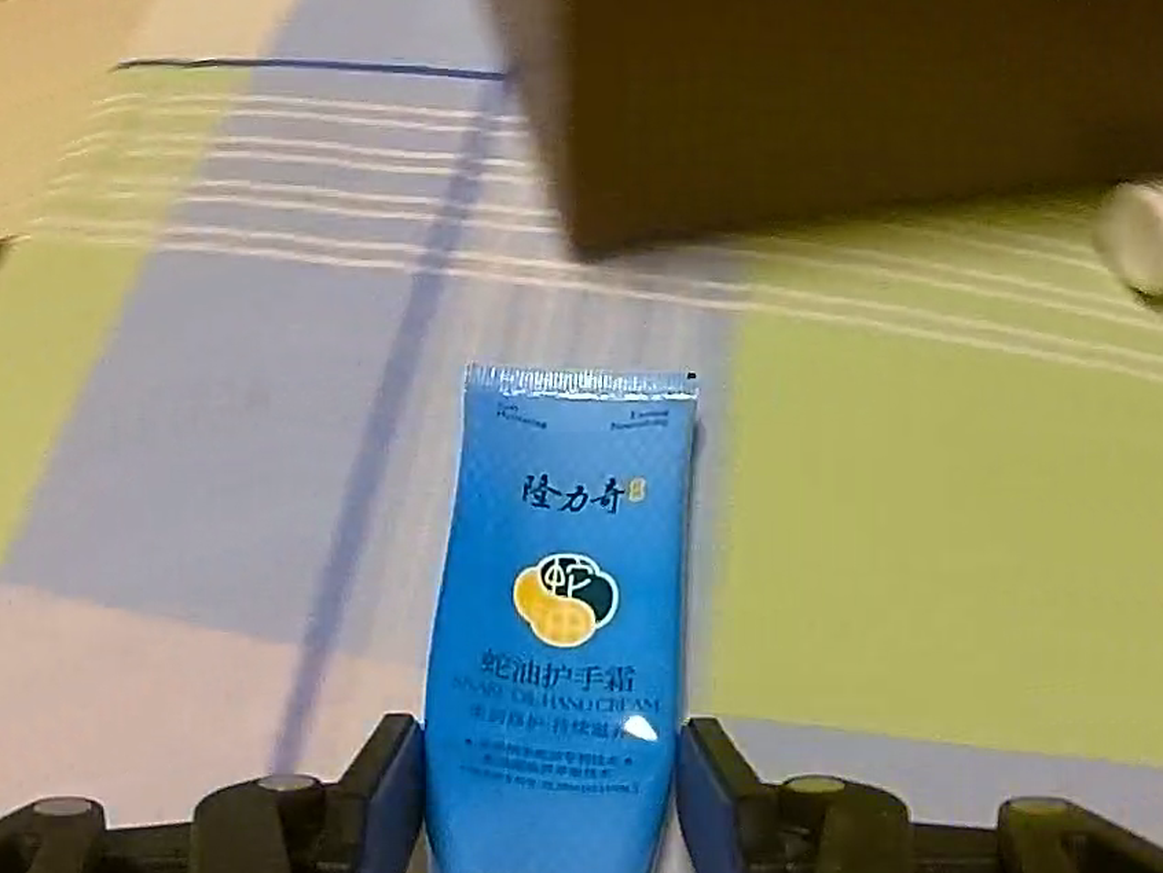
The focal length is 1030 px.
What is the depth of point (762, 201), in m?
0.23
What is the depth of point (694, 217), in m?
0.23
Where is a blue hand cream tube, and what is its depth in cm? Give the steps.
Pixel: (553, 657)
Opposite edges: (426, 687), (677, 701)
Size in pixels = sqrt((677 - 426)^2 + (701 - 687)^2) = 251 px
True size ≈ 4.0 cm
Depth = focal length * true size / size in pixels = 1030 * 4.0 / 251 = 16.4 cm
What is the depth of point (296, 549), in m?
0.20
